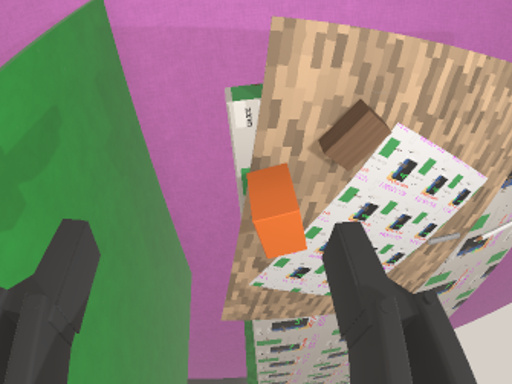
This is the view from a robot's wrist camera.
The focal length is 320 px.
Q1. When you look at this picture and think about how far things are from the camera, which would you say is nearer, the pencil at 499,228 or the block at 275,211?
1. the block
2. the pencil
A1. 1

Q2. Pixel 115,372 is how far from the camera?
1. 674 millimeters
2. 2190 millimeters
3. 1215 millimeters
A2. 1

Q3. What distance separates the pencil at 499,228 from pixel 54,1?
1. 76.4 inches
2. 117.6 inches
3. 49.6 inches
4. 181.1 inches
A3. 3

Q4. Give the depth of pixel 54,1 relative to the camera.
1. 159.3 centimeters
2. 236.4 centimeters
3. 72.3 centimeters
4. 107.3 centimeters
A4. 3

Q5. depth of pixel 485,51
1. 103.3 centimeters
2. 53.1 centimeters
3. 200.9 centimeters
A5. 1

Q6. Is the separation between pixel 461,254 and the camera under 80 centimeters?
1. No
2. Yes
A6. 2

